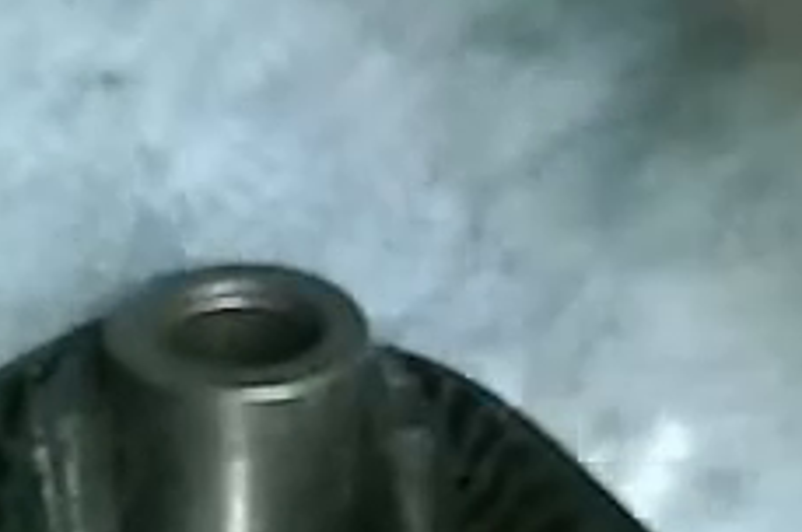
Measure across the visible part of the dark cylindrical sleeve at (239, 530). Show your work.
Actual size: about 1.6 cm
Edge pixels: (120, 530), (351, 530)
Apparent size = 351 - 120 = 231 px
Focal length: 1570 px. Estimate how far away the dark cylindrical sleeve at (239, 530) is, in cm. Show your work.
Depth = focal length * actual size / apparent size = 1570 * 1.6 / 231 = 10.9 cm
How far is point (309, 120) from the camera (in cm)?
11.0
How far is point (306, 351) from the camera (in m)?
0.109
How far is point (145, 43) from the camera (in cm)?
10.8
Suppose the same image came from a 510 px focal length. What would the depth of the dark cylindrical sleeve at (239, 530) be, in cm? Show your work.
Depth = focal length * actual size / apparent size = 510 * 1.6 / 231 = 3.5 cm
